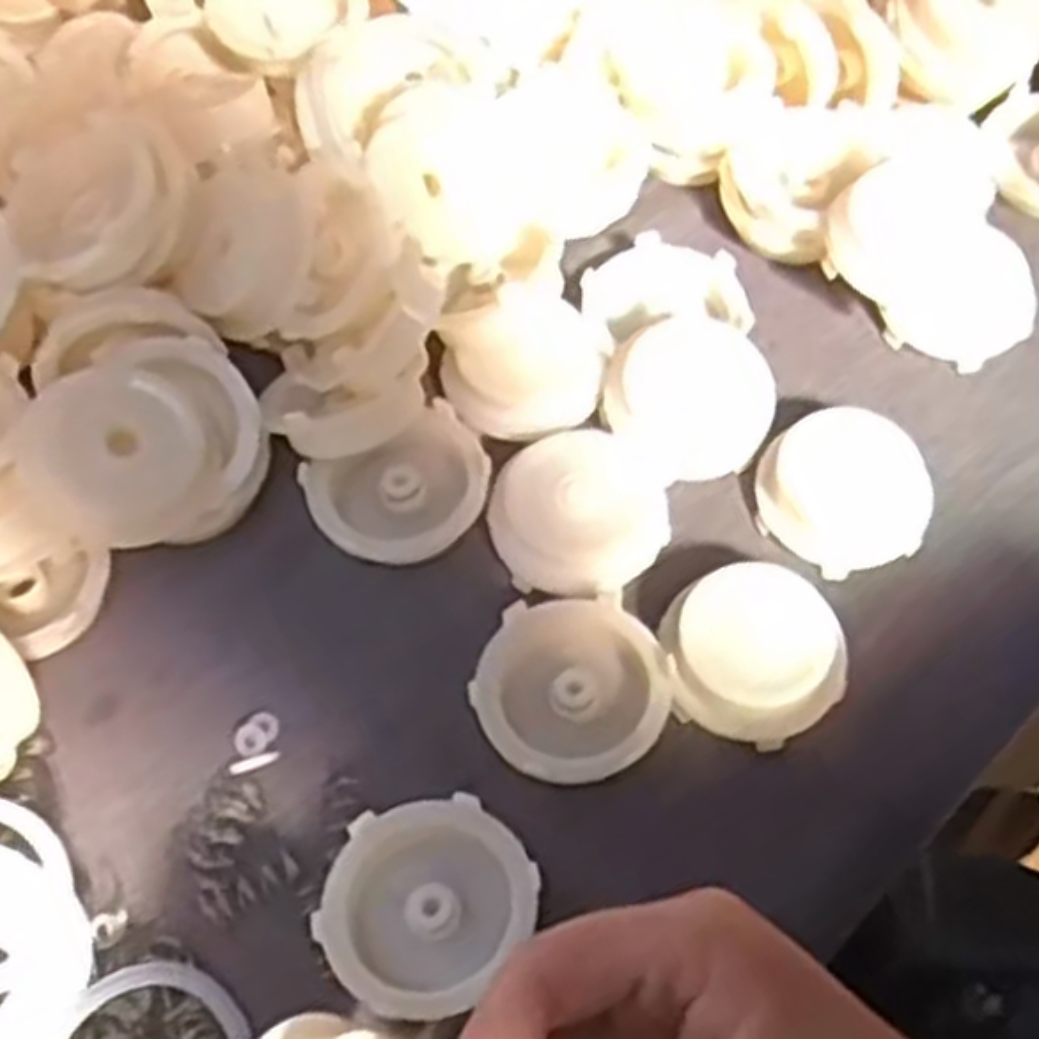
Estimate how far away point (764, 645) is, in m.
0.360
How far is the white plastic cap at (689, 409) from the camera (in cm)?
41.1
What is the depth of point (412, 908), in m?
0.326
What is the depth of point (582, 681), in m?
0.356
